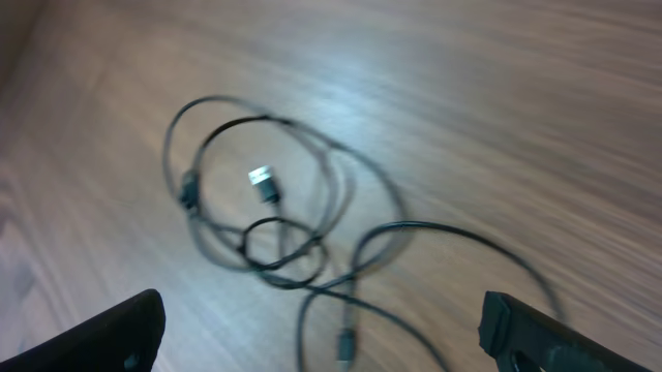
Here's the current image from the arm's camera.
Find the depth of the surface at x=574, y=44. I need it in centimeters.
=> The distance from the camera to the surface at x=574, y=44 is 19.7 cm.
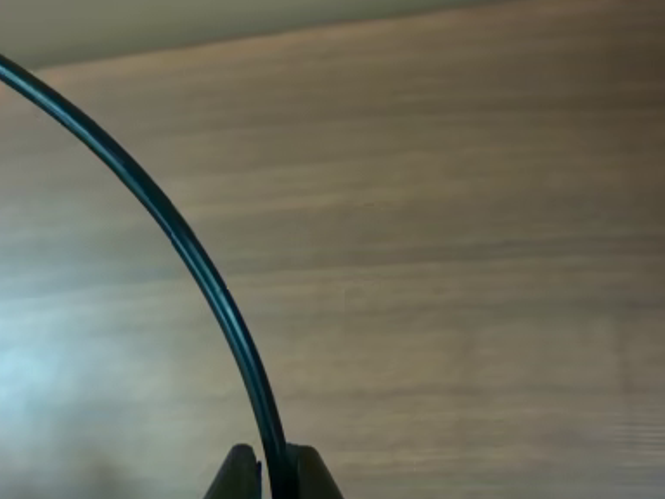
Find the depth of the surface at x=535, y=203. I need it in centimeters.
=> The distance from the camera to the surface at x=535, y=203 is 45.1 cm.
